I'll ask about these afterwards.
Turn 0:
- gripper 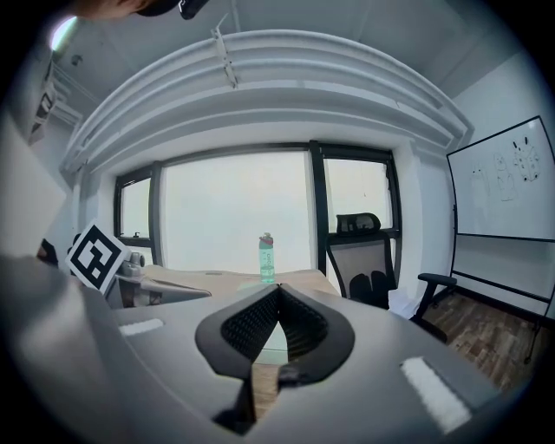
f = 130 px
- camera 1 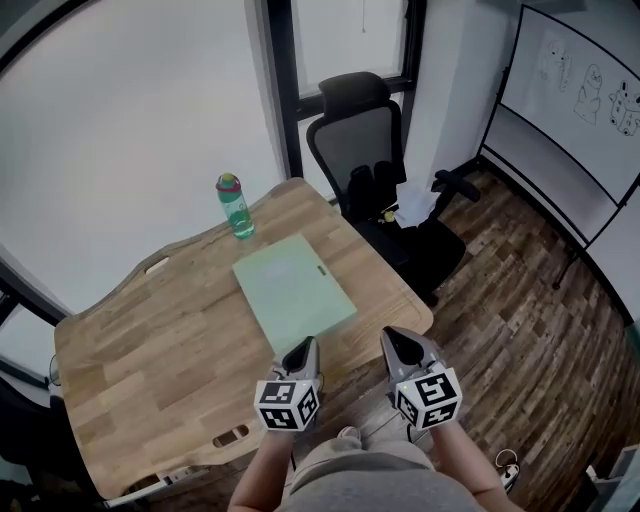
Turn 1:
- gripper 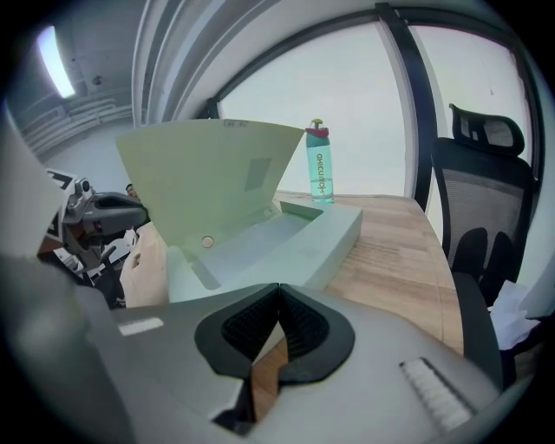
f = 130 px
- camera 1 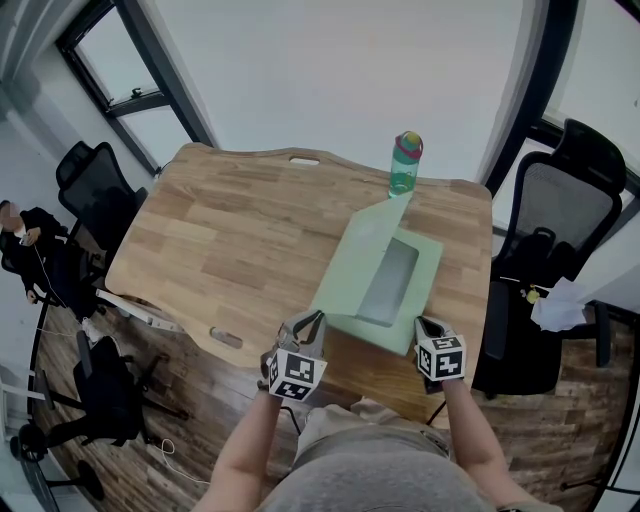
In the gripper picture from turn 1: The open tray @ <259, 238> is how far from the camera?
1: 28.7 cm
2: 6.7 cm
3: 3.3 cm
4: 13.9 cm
1
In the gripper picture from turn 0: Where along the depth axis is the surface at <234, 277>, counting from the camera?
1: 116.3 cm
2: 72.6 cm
2
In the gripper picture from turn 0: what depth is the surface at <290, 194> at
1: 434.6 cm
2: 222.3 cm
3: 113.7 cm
3
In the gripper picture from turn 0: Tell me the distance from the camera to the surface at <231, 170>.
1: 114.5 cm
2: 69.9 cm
1
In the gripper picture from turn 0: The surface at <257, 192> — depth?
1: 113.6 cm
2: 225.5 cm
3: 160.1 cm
1
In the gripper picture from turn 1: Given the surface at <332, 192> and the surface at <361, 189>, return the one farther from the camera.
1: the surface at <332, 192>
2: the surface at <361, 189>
2
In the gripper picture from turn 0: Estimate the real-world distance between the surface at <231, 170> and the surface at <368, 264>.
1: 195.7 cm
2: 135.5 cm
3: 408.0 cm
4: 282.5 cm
2
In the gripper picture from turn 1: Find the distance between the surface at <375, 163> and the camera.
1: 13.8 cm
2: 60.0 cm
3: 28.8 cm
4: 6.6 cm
2
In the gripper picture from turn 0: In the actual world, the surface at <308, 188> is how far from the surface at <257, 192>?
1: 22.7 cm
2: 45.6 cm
2
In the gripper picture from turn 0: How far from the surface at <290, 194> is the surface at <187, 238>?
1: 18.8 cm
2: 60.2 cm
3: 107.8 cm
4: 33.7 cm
3
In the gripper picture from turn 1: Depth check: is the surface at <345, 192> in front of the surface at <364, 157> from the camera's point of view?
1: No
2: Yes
1
